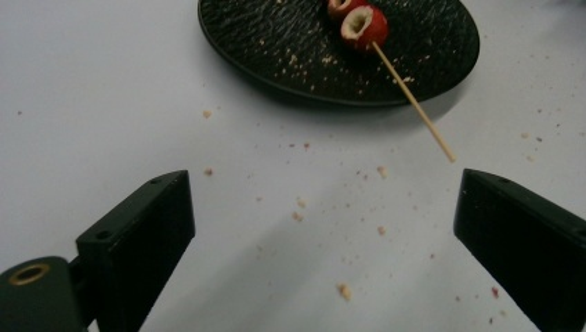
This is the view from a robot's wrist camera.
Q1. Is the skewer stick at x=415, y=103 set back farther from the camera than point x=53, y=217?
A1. yep

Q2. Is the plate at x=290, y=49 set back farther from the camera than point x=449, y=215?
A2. yep

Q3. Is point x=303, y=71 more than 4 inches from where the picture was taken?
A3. yep

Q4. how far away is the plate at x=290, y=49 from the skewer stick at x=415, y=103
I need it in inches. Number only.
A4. 3.7

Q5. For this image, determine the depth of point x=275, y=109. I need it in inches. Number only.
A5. 7.6

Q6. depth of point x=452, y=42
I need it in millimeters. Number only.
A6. 220

